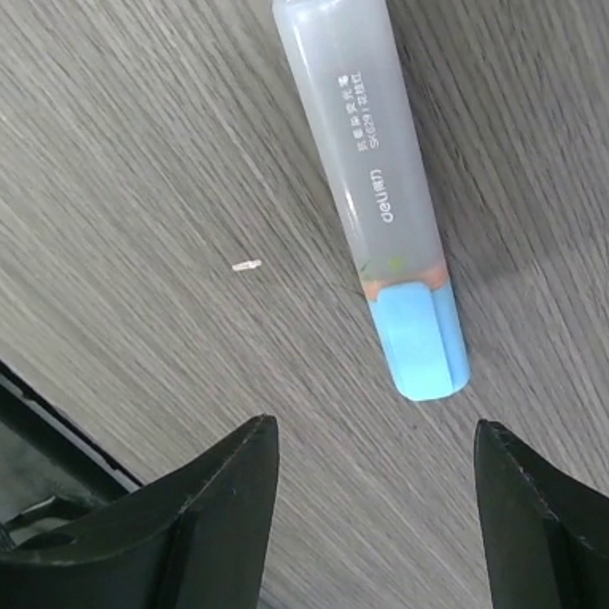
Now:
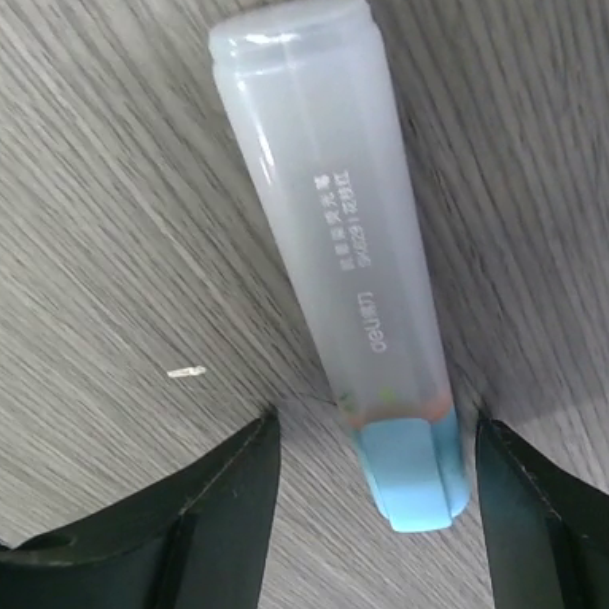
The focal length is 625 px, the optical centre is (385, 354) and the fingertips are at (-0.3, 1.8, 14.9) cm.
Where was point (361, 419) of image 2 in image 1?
[376, 288]
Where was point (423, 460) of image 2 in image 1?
[426, 323]
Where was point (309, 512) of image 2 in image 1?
[342, 408]
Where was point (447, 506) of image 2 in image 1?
[450, 377]
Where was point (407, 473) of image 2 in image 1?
[416, 338]
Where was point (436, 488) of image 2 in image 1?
[440, 356]
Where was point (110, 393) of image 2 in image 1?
[188, 287]
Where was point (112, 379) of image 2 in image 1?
[190, 273]
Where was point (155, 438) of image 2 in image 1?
[220, 330]
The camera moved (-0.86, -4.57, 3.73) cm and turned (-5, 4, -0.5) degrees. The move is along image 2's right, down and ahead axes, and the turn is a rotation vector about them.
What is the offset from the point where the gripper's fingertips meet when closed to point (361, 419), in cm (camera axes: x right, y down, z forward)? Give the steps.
Match in image 1: (376, 288)
Lens distortion: small
With the camera's turn undone = (376, 288) rotated by (5, -4, 0.5) degrees = (333, 232)
Shift in y = 232 - 419 = -187 px
Pixels from centre = 232 - 354 = -122 px
Depth = (focal length · move down - pixels from centre · move ahead) / shift = (625 · (-4.57) - (-122) · 3.73) / (-187) = (-2856.25 - (-455.06)) / (-187) = -2401.19 / (-187) = 12.8 cm
Right of the camera = (x - centre x) · depth / focal length = (361 - 385) · 12.8 / 625 = -0.5 cm
Down from the camera = (y - centre y) · depth / focal length = (419 - 354) · 12.8 / 625 = 1.3 cm
Offset = (right, down, depth) - fingertips = (-0.5, 1.3, 12.8) - (-0.3, 1.8, 14.9) = (-0.2, -0.5, -2.1) cm
If I closed now, would that point be between the fingertips? no
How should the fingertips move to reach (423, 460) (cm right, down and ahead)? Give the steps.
Match in image 1: (426, 323)
Lens distortion: small
With the camera's turn undone = (426, 323) rotated by (5, -4, 0.5) degrees = (383, 268)
Shift in y = 268 - 460 = -192 px
Pixels from centre = 268 - 354 = -86 px
Depth = (focal length · move down - pixels from centre · move ahead) / shift = (625 · (-4.57) - (-86) · 3.73) / (-192) = (-2856.25 - (-320.78)) / (-192) = -2535.47 / (-192) = 13.2 cm
Right of the camera = (x - centre x) · depth / focal length = (423 - 385) · 13.2 / 625 = 0.8 cm
Down from the camera = (y - centre y) · depth / focal length = (460 - 354) · 13.2 / 625 = 2.2 cm
Offset = (right, down, depth) - fingertips = (0.8, 2.2, 13.2) - (-0.3, 1.8, 14.9) = (1.1, 0.4, -1.7) cm
If I closed now, would that point be between the fingertips? maybe
